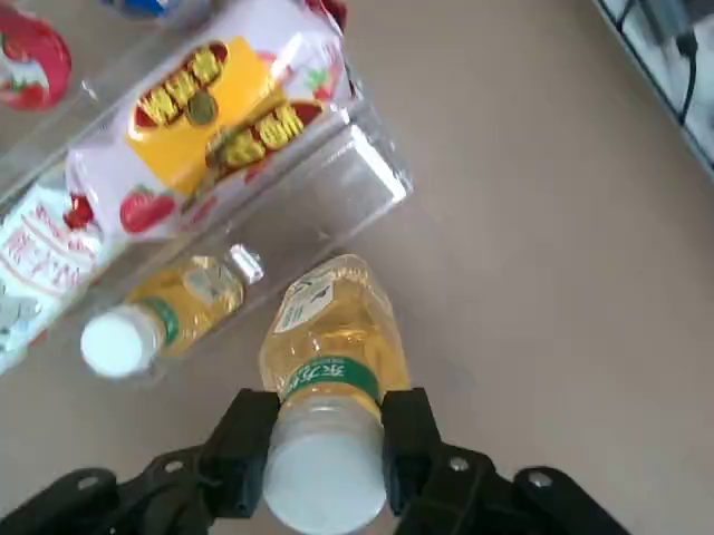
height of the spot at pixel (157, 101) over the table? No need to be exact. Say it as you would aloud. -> seven inches
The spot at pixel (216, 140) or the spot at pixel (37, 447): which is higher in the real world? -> the spot at pixel (216, 140)
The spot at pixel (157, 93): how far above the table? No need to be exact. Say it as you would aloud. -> seven inches
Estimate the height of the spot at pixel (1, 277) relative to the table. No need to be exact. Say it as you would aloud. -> seven inches
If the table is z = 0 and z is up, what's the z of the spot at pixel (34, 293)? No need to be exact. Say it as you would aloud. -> six inches
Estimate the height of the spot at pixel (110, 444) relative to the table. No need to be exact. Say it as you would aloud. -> zero inches
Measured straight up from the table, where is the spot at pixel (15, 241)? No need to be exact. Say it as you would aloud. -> seven inches
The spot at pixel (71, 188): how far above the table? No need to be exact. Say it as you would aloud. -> seven inches
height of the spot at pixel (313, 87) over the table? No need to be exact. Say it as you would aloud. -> six inches
